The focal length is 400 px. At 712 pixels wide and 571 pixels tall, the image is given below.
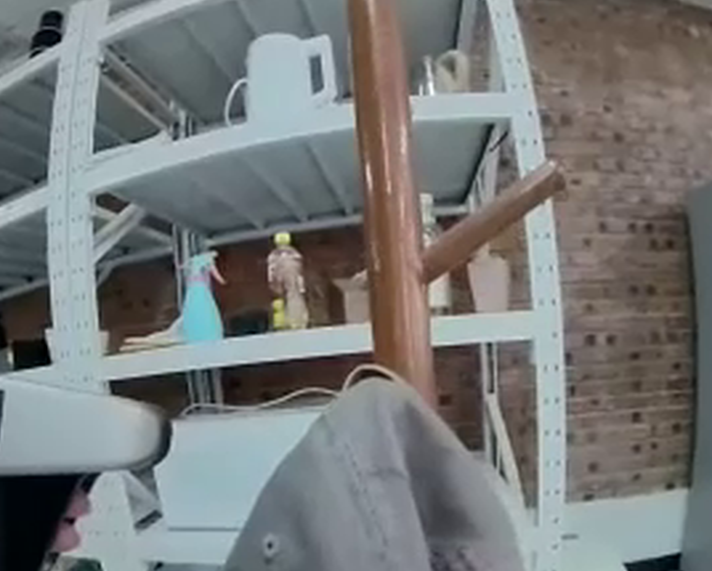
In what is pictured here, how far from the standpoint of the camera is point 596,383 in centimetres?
124.3

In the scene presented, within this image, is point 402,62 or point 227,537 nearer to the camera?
point 402,62

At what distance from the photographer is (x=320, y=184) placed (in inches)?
44.24

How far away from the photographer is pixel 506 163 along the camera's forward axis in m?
1.37

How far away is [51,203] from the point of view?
0.85 m

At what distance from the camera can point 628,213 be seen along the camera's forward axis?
132.1 centimetres

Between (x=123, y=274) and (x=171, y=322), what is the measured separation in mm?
310

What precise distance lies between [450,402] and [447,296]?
637 mm

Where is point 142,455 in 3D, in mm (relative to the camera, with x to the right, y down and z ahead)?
(-75, 54, 121)

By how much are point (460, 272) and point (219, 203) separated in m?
0.78

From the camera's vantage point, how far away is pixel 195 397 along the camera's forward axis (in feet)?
4.40

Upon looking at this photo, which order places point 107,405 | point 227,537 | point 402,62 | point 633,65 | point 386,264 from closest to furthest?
point 107,405
point 386,264
point 402,62
point 227,537
point 633,65

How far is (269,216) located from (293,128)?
573 millimetres

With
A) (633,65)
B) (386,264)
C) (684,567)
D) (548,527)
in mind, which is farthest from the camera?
(633,65)

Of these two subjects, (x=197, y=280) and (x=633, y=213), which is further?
(x=633, y=213)

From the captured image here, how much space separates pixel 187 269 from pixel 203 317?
2.182 feet

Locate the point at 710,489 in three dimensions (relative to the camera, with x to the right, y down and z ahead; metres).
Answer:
(1.228, 0.615, 0.957)

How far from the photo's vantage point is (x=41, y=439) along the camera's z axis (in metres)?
0.10

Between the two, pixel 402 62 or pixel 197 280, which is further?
pixel 197 280

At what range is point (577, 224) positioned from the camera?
134.2 centimetres

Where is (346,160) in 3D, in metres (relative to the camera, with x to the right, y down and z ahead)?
(-0.023, -0.300, 0.990)

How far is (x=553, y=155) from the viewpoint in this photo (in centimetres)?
139.1

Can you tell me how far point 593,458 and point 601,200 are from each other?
93.2cm
